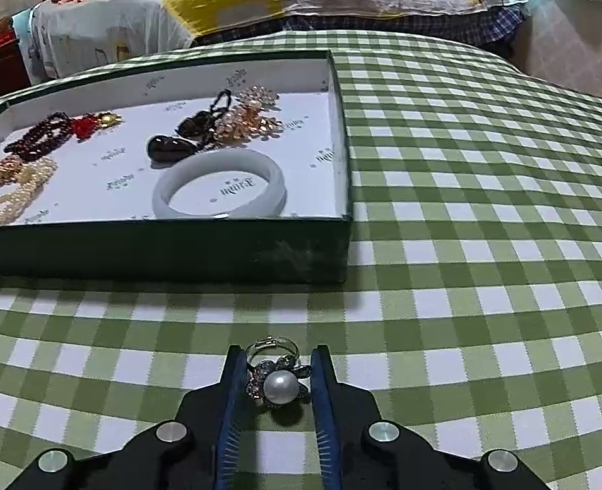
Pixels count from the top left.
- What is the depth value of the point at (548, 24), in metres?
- Around 1.163 m.
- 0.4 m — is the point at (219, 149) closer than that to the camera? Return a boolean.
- True
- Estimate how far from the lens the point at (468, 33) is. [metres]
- I'd say 1.050 m.
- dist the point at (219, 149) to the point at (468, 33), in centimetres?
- About 119.0 cm apart.
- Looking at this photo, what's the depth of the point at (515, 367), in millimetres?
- 127 mm from the camera.
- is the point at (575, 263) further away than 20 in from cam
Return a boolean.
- False
